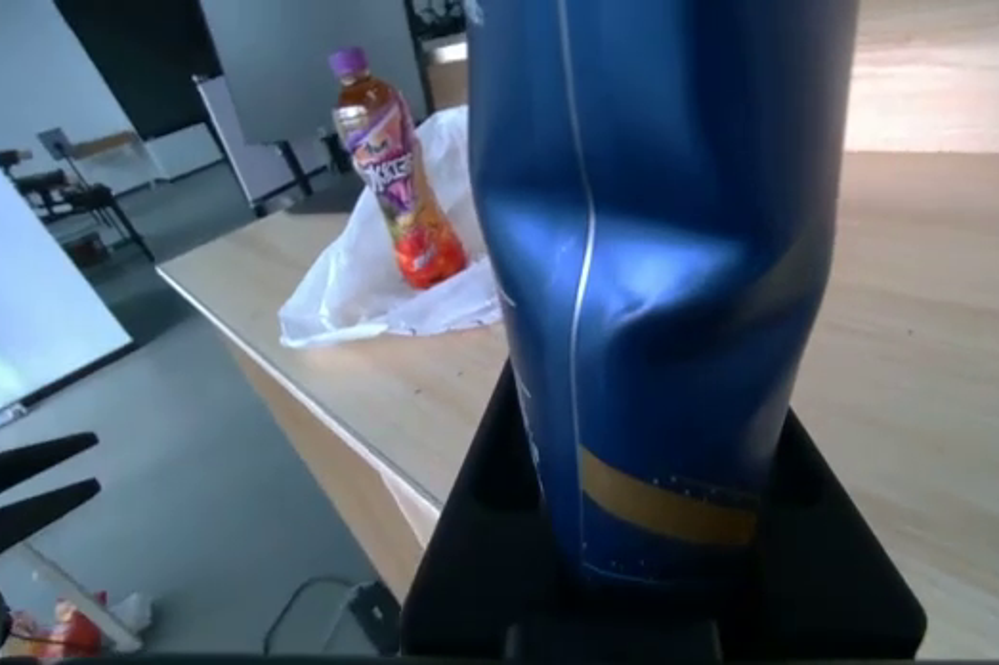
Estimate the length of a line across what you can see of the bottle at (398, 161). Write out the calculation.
Real size ≈ 5.5 cm
Opposite edges: (364, 178), (419, 152)
Size in pixels = sqrt((419 - 364)^2 + (178 - 152)^2) = 61 px
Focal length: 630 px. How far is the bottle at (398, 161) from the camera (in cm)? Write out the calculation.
Distance = focal length * real size / size in pixels = 630 * 5.5 / 61 = 56.8 cm
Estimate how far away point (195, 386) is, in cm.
276.5
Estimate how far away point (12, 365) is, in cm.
301.2
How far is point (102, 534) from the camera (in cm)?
204.1
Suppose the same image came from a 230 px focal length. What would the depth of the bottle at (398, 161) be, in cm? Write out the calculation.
Distance = focal length * real size / size in pixels = 230 * 5.5 / 61 = 20.7 cm
